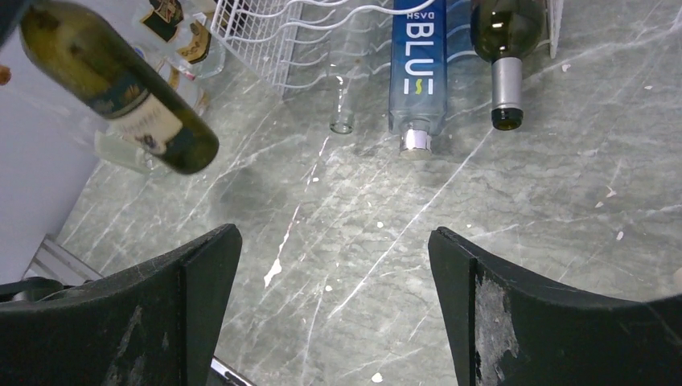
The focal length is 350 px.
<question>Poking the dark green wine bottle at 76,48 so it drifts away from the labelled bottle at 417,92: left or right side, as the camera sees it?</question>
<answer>right</answer>
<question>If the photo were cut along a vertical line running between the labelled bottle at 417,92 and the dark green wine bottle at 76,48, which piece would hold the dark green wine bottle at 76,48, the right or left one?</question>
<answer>left</answer>
